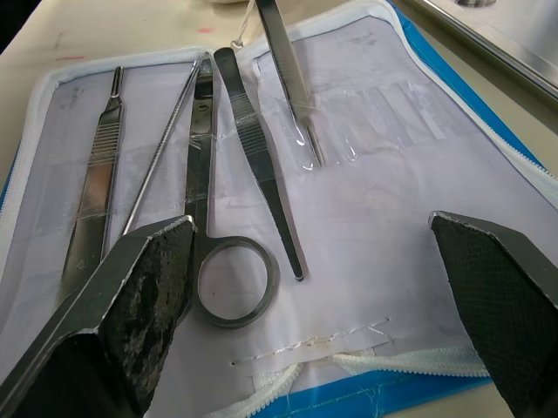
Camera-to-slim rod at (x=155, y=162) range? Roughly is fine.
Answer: approx. 12 centimeters
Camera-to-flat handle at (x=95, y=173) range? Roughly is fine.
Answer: approx. 12 centimeters
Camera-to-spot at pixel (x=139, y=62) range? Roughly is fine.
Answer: approx. 16 centimeters
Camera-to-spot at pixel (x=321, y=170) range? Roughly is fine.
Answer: approx. 11 centimeters
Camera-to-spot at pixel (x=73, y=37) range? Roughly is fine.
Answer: approx. 20 centimeters
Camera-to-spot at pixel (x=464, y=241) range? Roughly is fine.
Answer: approx. 8 centimeters
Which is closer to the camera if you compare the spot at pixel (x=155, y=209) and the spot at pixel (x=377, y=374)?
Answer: the spot at pixel (x=377, y=374)
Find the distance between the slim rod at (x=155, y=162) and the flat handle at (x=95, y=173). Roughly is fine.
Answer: approx. 2 centimeters
